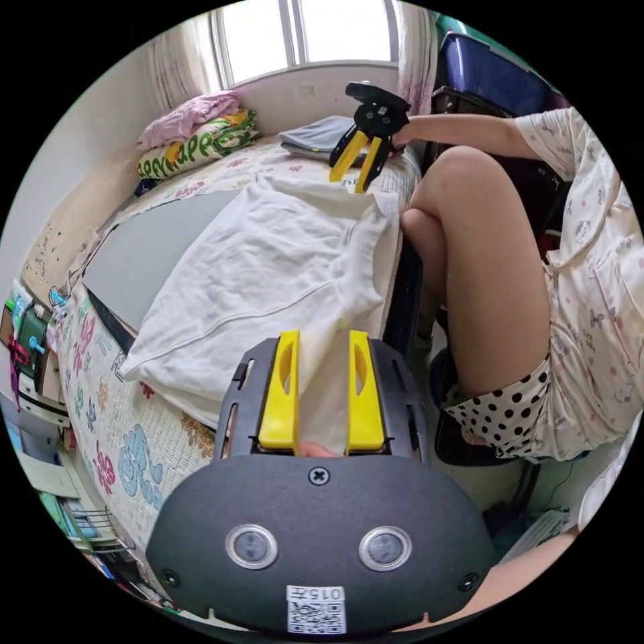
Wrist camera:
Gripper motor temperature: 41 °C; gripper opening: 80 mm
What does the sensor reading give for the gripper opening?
80 mm
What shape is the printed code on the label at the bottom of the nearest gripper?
The printed code is square.
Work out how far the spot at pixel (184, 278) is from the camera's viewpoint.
11.8 inches
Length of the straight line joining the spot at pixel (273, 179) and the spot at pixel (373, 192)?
10.9 inches
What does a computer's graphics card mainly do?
It processes and produces the images shown on the screen.
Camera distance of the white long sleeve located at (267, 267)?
11.3 inches
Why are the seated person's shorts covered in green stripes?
They aren't; they have black dots on white
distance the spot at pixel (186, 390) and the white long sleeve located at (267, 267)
8.8 inches
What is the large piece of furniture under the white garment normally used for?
Sleeping or resting
